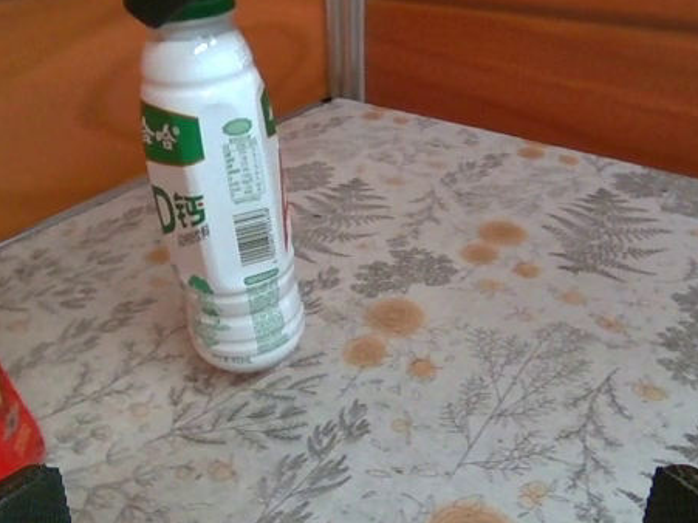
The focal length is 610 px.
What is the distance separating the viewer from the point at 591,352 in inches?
14.90

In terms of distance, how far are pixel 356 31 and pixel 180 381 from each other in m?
0.592

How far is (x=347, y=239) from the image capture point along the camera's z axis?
1.644ft

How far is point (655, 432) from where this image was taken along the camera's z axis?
32.2 centimetres

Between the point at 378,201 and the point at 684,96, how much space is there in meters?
0.330

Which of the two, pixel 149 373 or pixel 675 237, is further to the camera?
pixel 675 237

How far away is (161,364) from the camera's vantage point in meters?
0.376

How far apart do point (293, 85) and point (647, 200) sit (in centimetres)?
46.1

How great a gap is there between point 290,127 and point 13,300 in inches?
15.04

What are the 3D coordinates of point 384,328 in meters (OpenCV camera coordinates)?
(0.024, 0.045, 0.402)

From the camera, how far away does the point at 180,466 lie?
0.309 m

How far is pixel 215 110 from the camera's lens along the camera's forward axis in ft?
0.840

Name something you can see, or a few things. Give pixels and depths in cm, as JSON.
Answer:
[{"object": "upright white bottle", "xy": [222, 214], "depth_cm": 28.2}, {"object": "green cap", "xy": [211, 2], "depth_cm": 23.9}]

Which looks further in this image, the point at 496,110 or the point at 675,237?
the point at 496,110

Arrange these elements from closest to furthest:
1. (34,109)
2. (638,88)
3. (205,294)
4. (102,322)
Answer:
(205,294) < (102,322) < (34,109) < (638,88)

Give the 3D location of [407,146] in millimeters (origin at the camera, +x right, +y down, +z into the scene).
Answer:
(64, -125, 666)

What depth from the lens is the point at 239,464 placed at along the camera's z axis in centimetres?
30.9

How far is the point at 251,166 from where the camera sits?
0.907ft
